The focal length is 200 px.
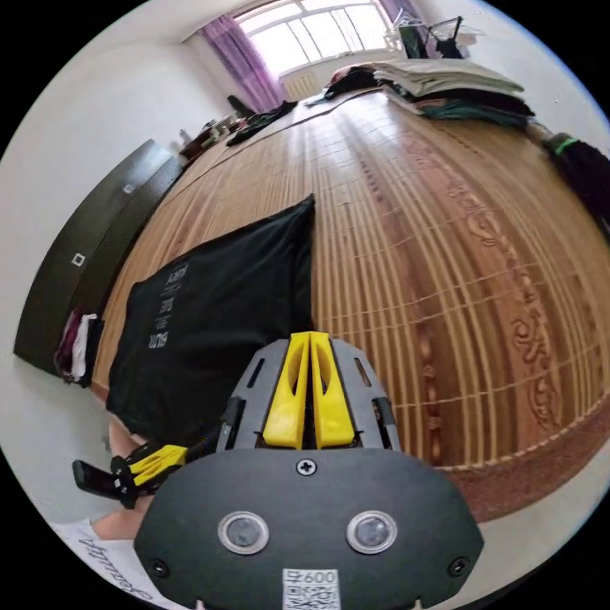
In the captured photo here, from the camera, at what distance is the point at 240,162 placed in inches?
31.59

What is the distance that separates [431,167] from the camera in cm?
27.1

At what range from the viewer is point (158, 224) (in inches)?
40.84

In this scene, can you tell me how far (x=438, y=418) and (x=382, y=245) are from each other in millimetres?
235

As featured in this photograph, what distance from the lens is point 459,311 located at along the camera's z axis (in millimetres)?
177

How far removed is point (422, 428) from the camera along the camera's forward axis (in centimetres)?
15.5

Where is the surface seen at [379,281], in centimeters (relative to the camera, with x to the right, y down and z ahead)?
(9.9, -3.2, 25.1)

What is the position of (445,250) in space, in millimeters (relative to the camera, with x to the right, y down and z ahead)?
(180, -72, 211)

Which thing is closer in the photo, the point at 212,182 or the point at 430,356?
the point at 430,356

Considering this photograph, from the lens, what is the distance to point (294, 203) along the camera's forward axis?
0.43m

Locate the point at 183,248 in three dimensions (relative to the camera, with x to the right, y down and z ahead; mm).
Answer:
(-432, -203, 614)

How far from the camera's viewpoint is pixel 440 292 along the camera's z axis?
199mm

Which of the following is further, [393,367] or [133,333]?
[133,333]

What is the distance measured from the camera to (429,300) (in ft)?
0.67

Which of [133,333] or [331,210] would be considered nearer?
[331,210]

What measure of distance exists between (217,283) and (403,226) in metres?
0.38

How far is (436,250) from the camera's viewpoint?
21.9 centimetres

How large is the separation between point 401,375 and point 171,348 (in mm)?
464

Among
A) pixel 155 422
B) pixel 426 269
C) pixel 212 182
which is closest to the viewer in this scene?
pixel 426 269

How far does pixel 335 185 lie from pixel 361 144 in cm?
19.1

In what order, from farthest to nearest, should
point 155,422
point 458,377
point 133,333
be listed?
point 133,333 > point 155,422 > point 458,377

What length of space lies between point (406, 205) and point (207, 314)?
42.2 centimetres

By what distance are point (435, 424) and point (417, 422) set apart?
0.02 metres
